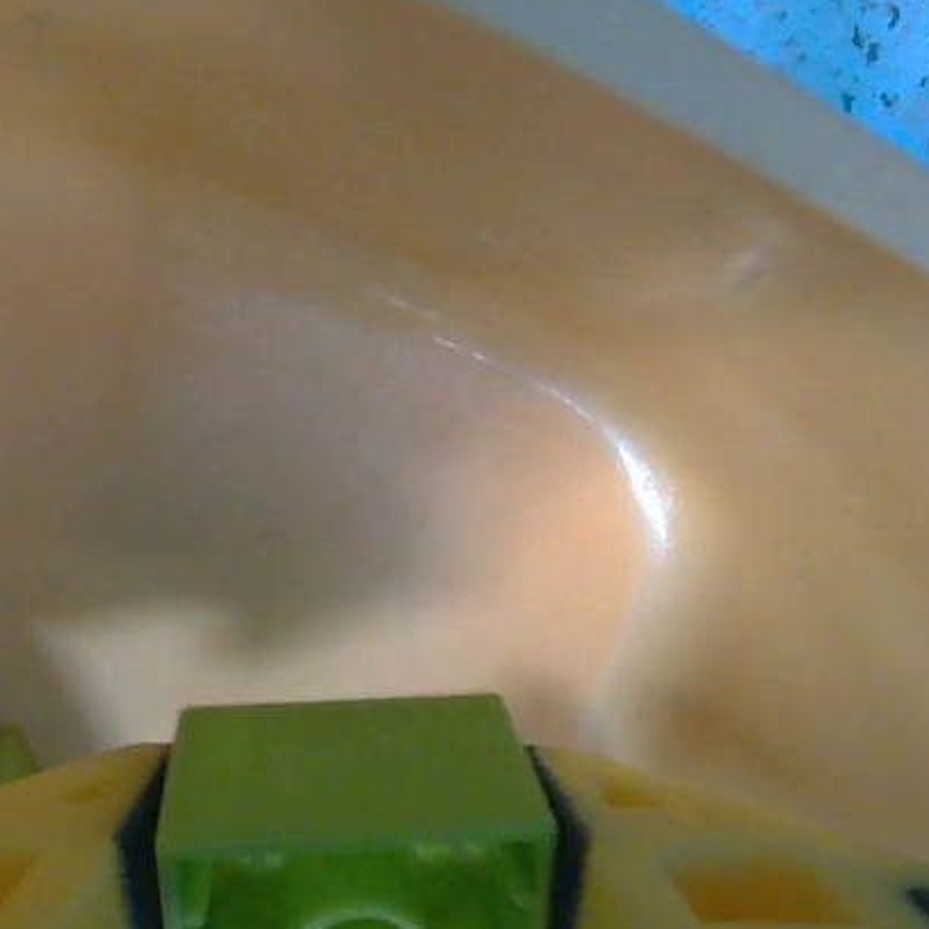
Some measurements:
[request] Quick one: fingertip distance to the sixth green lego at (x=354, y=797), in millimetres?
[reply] 17 mm.
